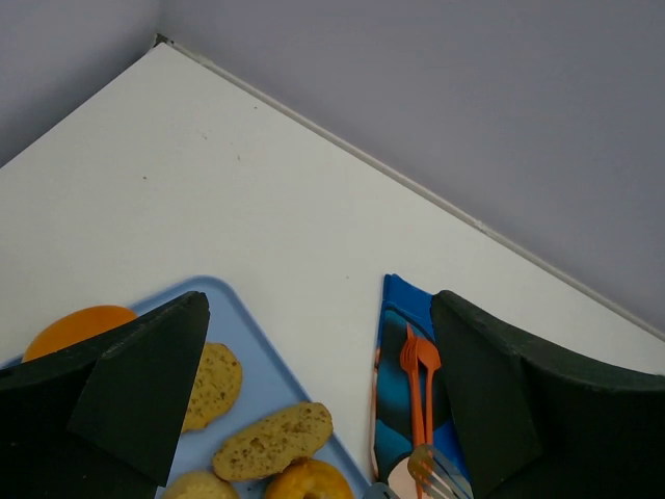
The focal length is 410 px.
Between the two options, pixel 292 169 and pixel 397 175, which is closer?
pixel 292 169

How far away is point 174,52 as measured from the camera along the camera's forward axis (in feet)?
1.951

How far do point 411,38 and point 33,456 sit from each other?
596 mm

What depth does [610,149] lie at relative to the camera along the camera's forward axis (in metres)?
0.589

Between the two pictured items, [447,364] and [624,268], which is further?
[624,268]

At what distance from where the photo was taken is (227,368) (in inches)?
14.12

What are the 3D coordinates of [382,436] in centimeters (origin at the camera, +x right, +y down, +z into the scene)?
(4.9, 18.8, 42.1)

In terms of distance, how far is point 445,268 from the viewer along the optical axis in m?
0.618

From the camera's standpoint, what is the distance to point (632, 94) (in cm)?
52.9

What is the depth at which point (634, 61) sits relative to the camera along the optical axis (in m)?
0.502

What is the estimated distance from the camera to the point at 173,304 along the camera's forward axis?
0.125 metres

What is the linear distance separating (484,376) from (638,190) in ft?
2.276

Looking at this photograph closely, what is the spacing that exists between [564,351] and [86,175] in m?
0.472

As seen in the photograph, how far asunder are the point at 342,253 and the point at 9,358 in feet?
1.163

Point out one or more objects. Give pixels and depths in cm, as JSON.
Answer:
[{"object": "bagel", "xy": [307, 480], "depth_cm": 33.5}]

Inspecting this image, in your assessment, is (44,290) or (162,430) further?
(44,290)

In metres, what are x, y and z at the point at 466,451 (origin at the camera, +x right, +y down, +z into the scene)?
(0.038, 0.057, 0.116)

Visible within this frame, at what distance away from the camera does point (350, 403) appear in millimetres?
429
